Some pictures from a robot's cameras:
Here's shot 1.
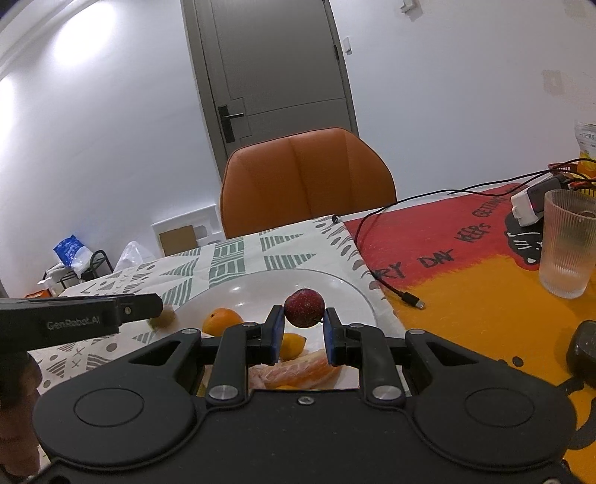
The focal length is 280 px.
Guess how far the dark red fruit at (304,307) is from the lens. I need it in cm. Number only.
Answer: 14
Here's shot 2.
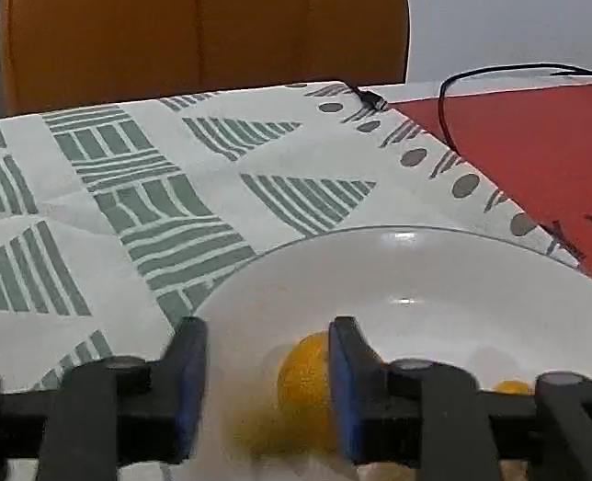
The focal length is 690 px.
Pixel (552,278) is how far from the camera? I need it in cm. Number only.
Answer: 30
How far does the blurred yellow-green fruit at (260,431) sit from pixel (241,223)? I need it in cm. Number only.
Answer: 14
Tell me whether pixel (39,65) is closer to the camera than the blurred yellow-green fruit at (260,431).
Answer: no
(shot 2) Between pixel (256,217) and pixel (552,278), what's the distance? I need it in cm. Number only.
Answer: 16
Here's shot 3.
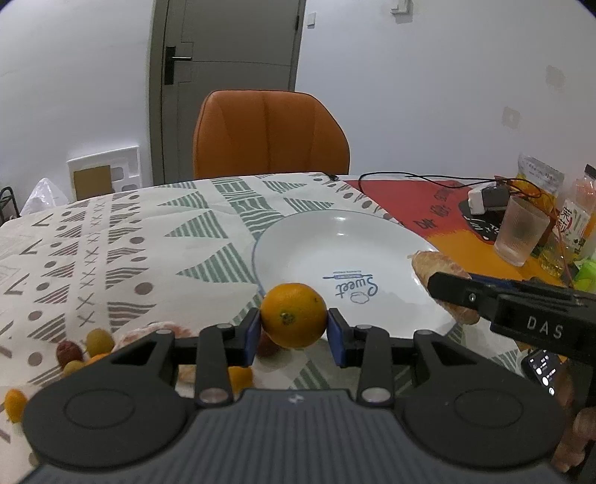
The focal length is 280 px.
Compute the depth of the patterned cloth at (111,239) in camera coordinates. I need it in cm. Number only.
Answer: 30
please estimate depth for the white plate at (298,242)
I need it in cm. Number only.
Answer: 30
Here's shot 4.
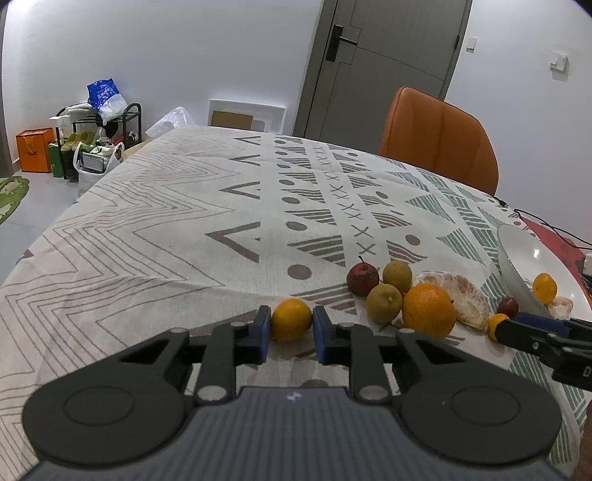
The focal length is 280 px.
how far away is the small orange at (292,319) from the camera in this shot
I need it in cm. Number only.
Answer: 14
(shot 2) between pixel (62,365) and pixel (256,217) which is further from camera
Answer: pixel (256,217)
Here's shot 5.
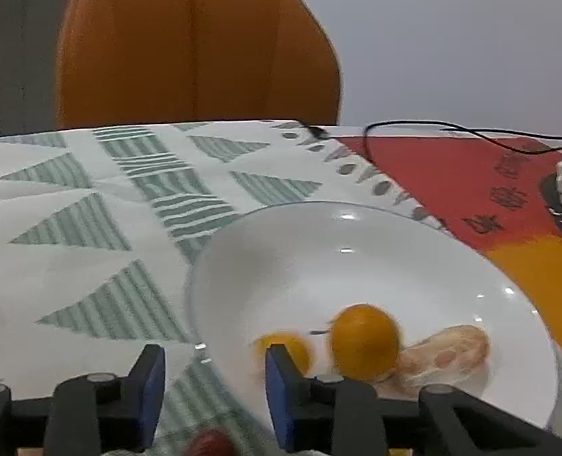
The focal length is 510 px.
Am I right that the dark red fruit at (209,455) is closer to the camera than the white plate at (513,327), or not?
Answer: yes
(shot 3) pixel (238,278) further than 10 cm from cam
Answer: yes
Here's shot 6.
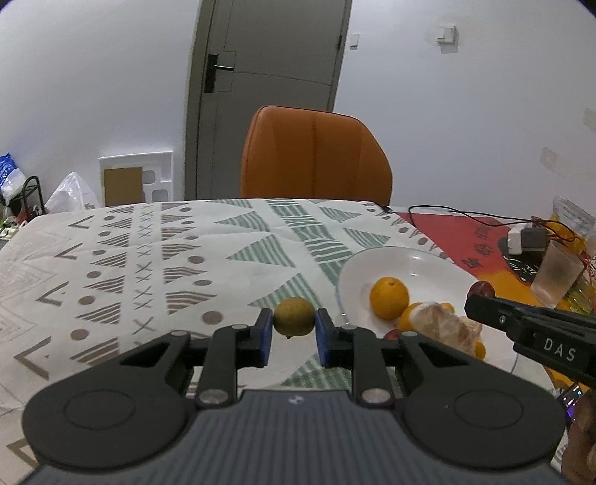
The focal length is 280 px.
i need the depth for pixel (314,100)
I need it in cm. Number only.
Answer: 156
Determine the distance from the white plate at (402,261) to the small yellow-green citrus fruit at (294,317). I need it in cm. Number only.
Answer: 22
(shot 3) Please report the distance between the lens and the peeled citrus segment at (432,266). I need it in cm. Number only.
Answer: 18
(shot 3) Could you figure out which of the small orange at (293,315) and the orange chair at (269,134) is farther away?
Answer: orange chair
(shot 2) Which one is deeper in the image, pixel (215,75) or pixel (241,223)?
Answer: pixel (215,75)
